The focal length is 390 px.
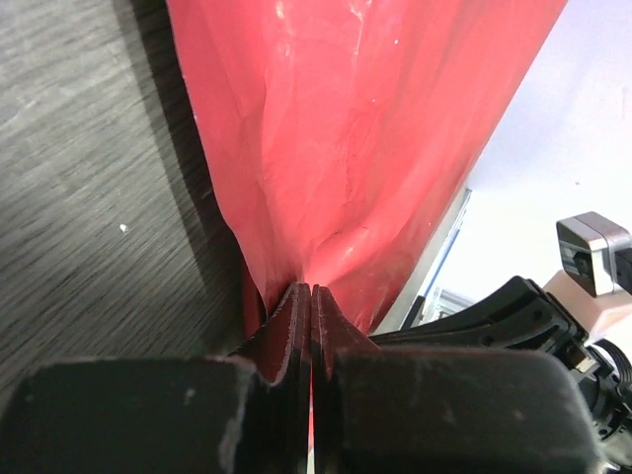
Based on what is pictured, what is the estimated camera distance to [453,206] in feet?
1.669

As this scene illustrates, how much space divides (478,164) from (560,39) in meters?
0.198

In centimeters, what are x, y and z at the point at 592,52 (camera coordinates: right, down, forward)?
(29.0, -19.6, 40.3)

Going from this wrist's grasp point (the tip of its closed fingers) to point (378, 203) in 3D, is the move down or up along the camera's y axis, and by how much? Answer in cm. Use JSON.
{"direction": "up", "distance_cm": 3.4}

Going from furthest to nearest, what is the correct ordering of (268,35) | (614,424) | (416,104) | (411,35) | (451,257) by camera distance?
(451,257), (614,424), (416,104), (411,35), (268,35)

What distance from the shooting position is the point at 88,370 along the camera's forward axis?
0.108 ft

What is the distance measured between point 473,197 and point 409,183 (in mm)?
483

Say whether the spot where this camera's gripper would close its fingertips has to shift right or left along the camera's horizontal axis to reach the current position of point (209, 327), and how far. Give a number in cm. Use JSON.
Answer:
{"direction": "left", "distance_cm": 2.8}

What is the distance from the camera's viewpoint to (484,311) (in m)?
0.260

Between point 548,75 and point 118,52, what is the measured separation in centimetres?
50.6

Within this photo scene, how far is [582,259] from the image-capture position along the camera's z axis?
8.97 inches

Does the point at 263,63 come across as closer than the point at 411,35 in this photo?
Yes

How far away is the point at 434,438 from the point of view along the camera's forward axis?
3.0 centimetres

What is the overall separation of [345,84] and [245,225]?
55 millimetres

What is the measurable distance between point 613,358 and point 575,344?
0.061m

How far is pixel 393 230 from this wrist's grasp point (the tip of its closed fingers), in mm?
68

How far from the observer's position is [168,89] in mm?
71

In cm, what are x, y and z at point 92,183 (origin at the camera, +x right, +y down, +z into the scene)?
(-3.7, -0.9, 6.4)

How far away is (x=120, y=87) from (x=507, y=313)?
257 millimetres

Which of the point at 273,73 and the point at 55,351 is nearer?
the point at 55,351

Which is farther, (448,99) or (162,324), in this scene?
(448,99)

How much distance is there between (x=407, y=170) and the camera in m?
0.188

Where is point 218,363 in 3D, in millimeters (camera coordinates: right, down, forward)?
(-8, 11, 33)

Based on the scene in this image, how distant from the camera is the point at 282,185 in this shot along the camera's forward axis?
0.377 ft

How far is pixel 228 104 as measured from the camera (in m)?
0.084

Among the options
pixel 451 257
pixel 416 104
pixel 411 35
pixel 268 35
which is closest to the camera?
pixel 268 35

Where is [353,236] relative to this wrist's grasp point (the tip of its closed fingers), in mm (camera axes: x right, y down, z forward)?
(19, -19, 22)
